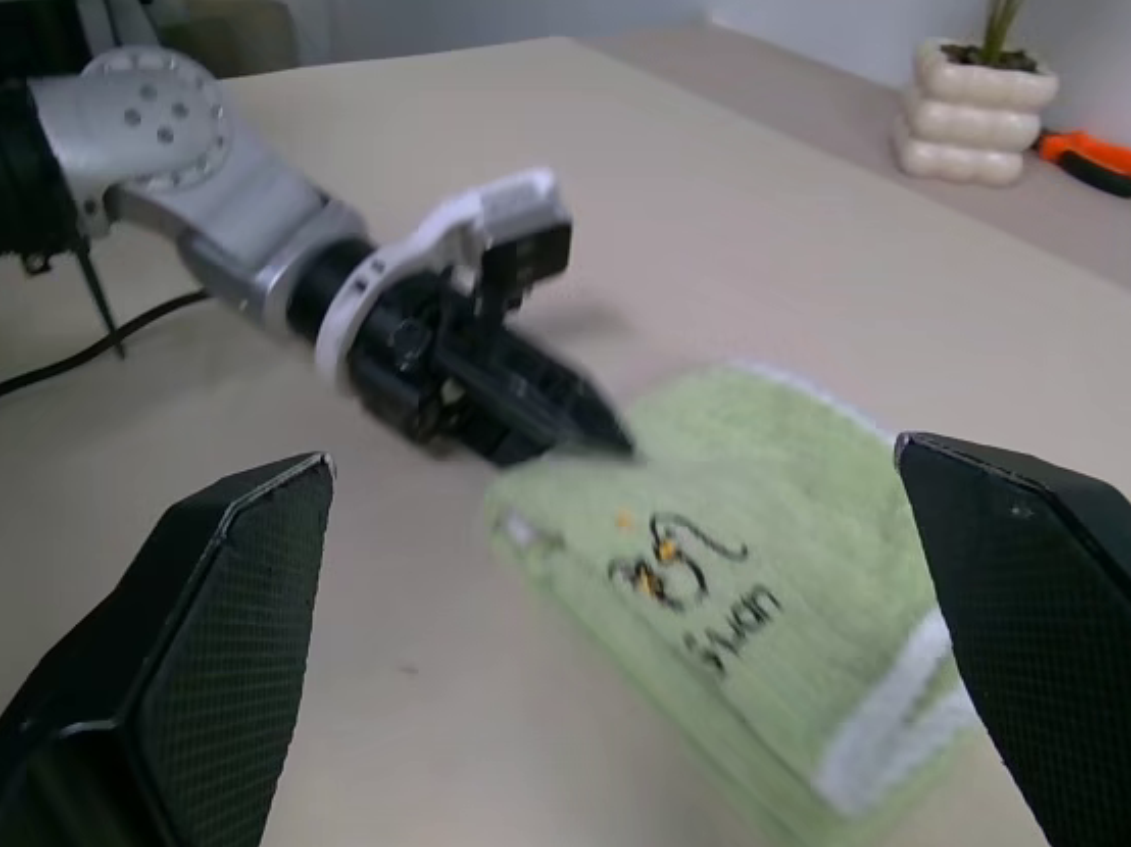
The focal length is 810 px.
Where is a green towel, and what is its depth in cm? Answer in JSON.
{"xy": [742, 562], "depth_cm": 29.0}
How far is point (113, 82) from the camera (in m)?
0.28
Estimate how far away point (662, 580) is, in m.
0.28
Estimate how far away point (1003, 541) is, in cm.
8.0
